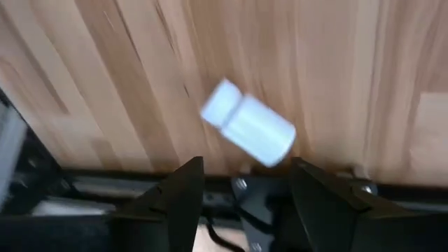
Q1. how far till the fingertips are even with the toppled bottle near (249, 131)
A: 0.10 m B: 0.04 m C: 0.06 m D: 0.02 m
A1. C

